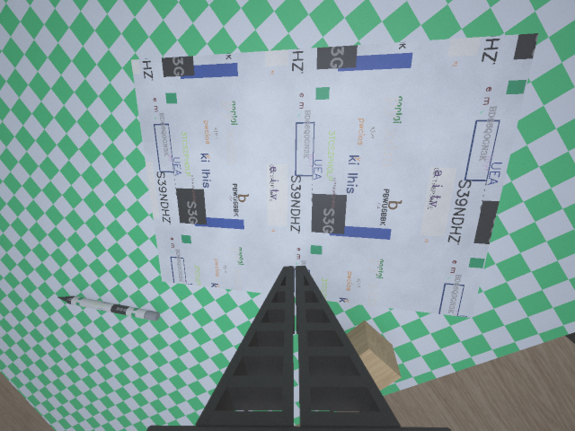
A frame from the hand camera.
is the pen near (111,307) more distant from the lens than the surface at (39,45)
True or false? True.
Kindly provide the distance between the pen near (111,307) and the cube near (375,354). 11.0 inches.
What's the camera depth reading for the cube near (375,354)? 7.9 inches.
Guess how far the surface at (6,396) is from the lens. 62.7 inches.
